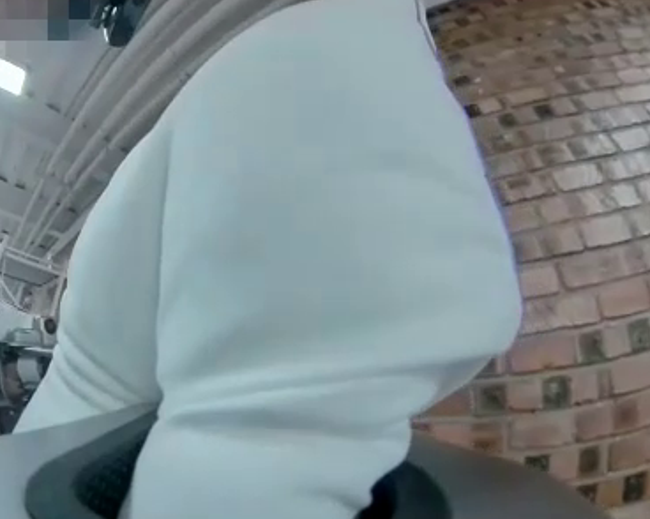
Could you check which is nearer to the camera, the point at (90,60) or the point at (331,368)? The point at (331,368)
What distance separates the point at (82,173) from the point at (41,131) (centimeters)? Approximately 50.1 centimeters
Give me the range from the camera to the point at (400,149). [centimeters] Approximately 8.0 centimeters
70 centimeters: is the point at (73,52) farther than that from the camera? Yes
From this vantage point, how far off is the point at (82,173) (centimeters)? Approximately 146.4 centimeters
